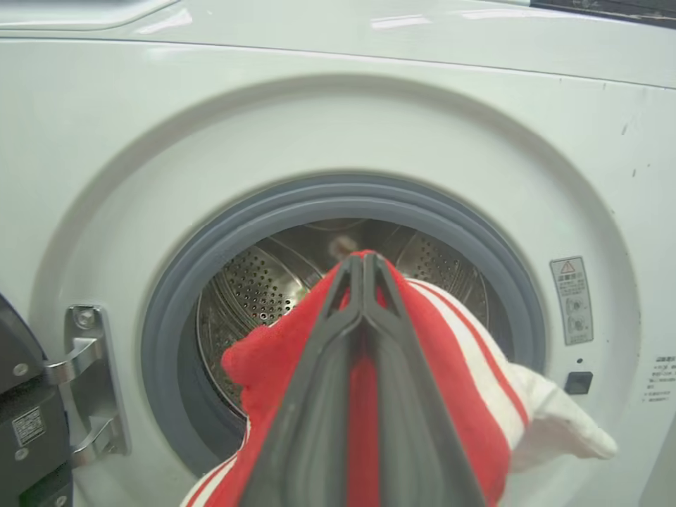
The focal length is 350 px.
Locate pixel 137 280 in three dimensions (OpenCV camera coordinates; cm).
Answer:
(-15.1, 2.0, 27.6)

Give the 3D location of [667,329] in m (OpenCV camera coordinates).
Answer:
(0.271, 0.063, 0.258)

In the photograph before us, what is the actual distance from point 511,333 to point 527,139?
6.33 inches

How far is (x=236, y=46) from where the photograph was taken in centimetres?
21.0

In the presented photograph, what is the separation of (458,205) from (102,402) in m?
0.329

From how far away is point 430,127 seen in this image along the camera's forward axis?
0.762 feet

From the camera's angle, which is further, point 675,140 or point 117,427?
point 117,427

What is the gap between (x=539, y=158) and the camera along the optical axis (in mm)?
231

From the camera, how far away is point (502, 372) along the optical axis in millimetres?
104

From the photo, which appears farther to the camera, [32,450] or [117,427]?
[117,427]

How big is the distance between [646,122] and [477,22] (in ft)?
0.449

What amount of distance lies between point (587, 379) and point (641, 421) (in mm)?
63

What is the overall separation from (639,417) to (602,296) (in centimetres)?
12.4

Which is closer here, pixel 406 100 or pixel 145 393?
pixel 406 100

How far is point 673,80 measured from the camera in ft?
0.675

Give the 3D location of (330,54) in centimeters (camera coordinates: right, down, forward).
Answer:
(-0.5, -12.2, 21.0)

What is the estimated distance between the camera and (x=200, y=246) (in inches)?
10.37

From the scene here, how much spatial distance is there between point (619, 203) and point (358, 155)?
0.191 meters

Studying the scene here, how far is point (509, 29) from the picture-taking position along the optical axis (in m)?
0.202

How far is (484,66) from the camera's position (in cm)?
20.8

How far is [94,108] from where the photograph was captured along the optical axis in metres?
0.221
